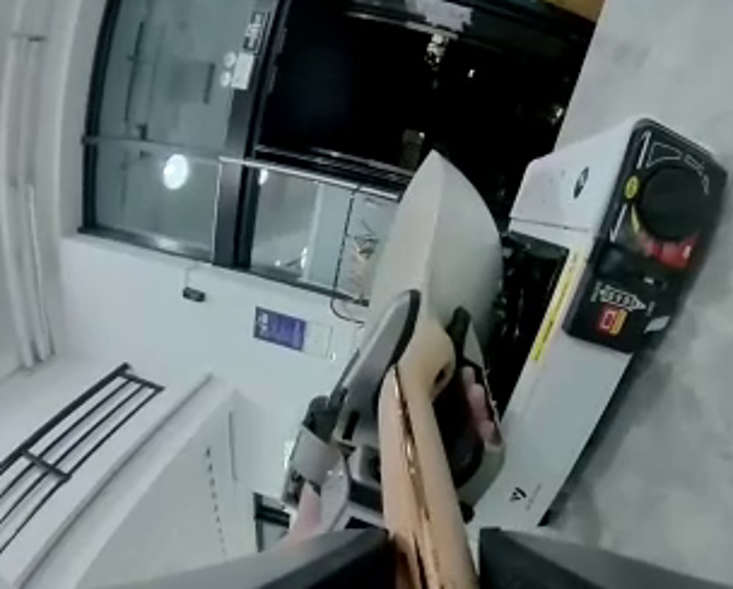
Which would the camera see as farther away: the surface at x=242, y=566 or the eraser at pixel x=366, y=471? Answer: no eraser visible
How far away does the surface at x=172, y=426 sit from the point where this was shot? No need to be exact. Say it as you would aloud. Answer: two hundred seventy-nine centimetres
